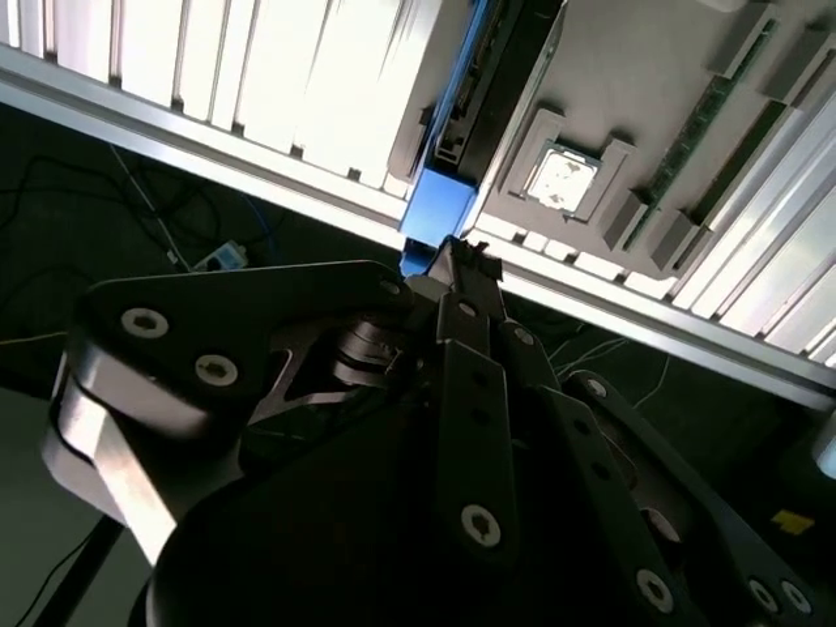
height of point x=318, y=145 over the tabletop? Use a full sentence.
Measured up from the tabletop, point x=318, y=145 is at 0 mm.
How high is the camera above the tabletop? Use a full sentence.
The lens's height over the tabletop is 329 mm.
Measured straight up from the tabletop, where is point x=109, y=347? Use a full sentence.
Point x=109, y=347 is 279 mm above the tabletop.
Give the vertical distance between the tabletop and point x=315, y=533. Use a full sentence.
Measured up from the tabletop, point x=315, y=533 is at 293 mm.
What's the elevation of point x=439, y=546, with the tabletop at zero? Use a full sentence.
Relative to the tabletop, the height of point x=439, y=546 is 293 mm.
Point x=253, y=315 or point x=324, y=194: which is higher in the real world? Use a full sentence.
Of point x=253, y=315 and point x=324, y=194, point x=253, y=315 is higher.
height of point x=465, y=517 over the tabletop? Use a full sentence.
Measured up from the tabletop, point x=465, y=517 is at 289 mm.
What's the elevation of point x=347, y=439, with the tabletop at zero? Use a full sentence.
Measured up from the tabletop, point x=347, y=439 is at 276 mm.
